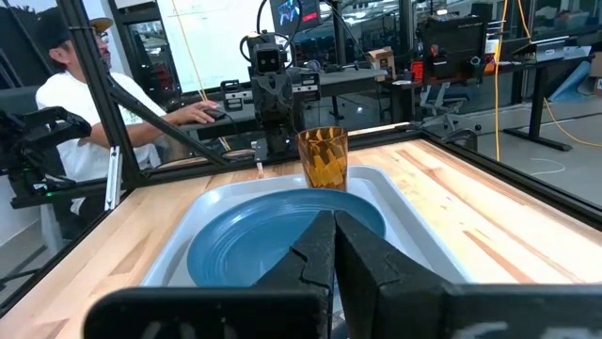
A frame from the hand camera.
Measured from the camera, the plate at [282, 240] is 0.411 m away.
In camera coordinates, the spot at pixel [126, 294] has a depth of 0.034 m.
The spot at pixel [435, 32] has a depth from the camera of 2.069 m.
As for the spot at pixel [244, 120] and the spot at pixel [115, 145], the farther away is the spot at pixel [244, 120].
Between the spot at pixel [498, 264] and the spot at pixel [419, 197], the one lying at greater depth is the spot at pixel [419, 197].
